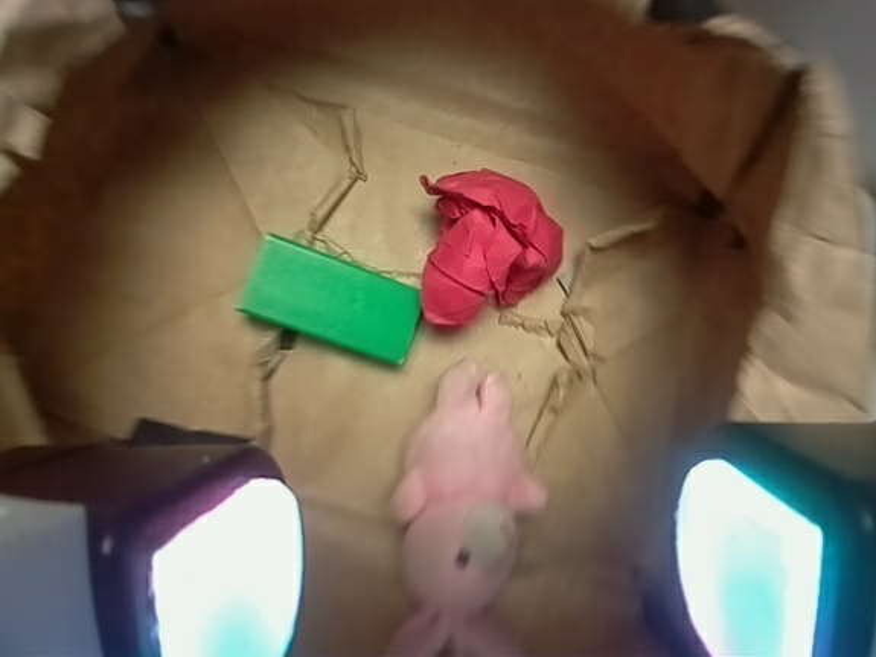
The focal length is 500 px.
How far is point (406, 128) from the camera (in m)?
0.217
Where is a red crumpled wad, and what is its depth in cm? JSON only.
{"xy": [491, 244], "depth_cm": 17.8}
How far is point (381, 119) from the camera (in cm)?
21.6
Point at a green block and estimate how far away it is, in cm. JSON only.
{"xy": [331, 299], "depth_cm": 18.8}
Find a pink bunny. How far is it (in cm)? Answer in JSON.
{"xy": [459, 497], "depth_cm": 16.6}
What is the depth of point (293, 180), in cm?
20.8
